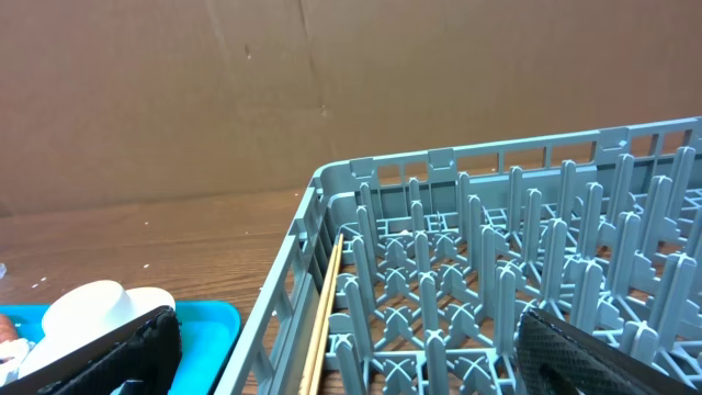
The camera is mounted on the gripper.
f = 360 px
Which side would I find the pale wooden stick at column 332, row 289 on relative to my fingers, left or right? Reply in plain English. Relative to the gripper, the pale wooden stick at column 332, row 289 is on the left.
How far in the gripper's pointing direction does the pale wooden stick at column 332, row 289 lie beyond the fingertips (meters)? Reply in plain English. In the pointing direction, the distance still to close between the jaws and the pale wooden stick at column 332, row 289 is 0.200 m.
